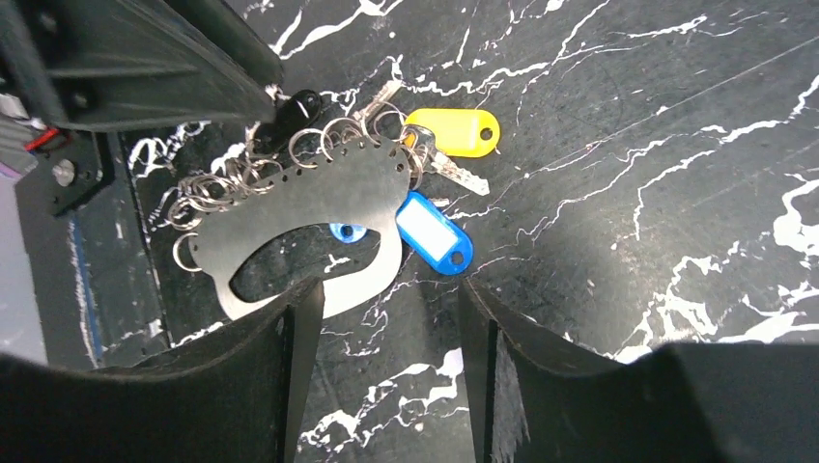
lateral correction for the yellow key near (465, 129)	right: 35 millimetres
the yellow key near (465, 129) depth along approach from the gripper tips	81 millimetres
